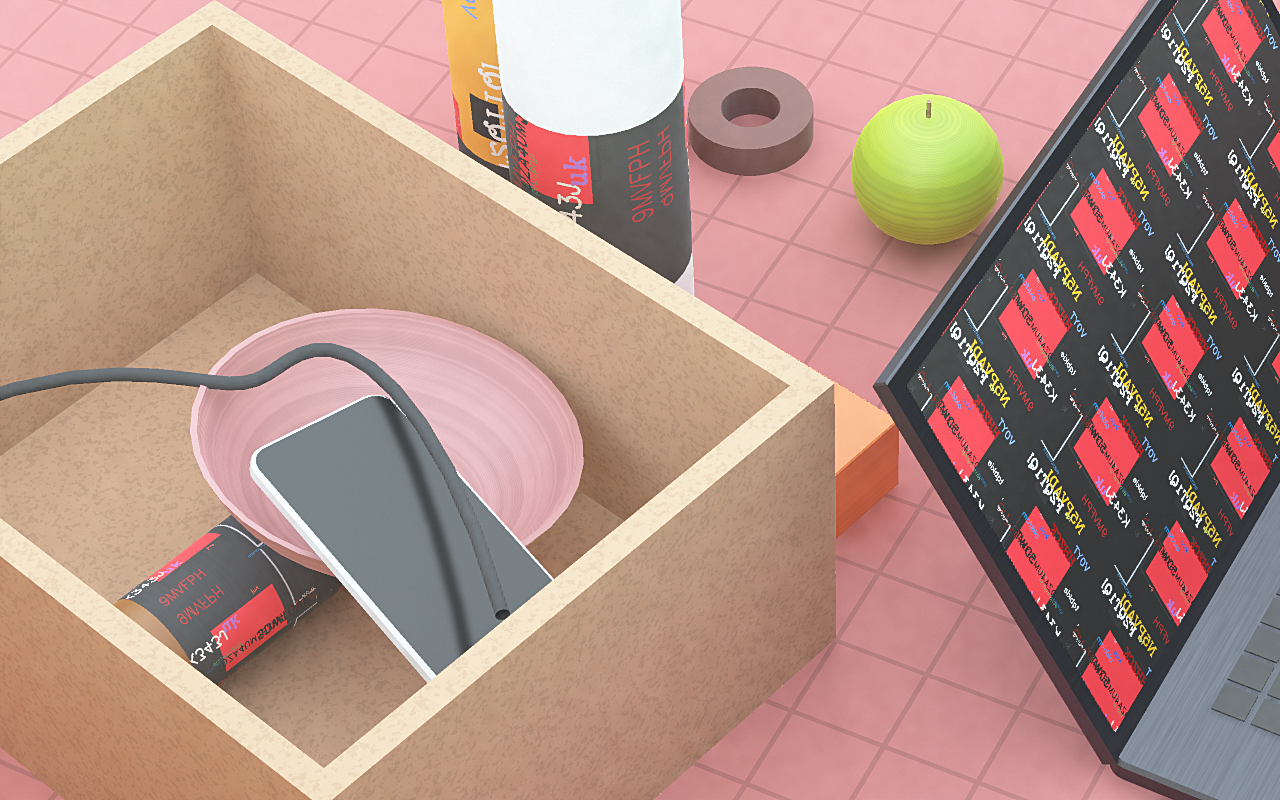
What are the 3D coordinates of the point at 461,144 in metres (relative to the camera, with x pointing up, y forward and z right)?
(0.134, 1.742, -0.094)

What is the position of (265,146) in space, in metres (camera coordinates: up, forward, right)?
(0.125, 1.642, -0.185)

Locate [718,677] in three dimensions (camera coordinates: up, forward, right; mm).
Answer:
(-123, 1475, 35)

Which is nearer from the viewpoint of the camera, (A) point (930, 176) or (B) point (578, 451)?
(B) point (578, 451)

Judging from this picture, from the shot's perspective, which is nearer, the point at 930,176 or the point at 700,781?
the point at 700,781

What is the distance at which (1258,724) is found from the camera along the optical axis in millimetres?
1482

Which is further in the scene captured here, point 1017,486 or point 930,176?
point 930,176

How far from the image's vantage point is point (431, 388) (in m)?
1.575

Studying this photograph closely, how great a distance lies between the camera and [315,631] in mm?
1558

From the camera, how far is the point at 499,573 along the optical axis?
1442 mm

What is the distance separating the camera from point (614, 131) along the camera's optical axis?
1.563 m

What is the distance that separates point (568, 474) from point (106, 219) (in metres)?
0.279

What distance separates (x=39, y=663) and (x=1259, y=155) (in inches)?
24.55

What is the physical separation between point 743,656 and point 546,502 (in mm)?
116

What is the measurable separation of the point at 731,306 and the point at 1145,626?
311 millimetres

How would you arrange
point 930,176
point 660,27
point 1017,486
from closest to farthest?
point 1017,486 < point 660,27 < point 930,176

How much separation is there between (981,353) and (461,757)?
287 mm

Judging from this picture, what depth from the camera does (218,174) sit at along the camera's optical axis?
166.8 cm

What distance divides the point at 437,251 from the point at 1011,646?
1.075 feet

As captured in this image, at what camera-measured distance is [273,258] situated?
1706 mm

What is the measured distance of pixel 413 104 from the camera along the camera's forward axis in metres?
1.821

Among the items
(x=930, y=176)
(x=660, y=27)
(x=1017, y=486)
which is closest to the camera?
(x=1017, y=486)

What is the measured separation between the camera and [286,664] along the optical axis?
1545 millimetres
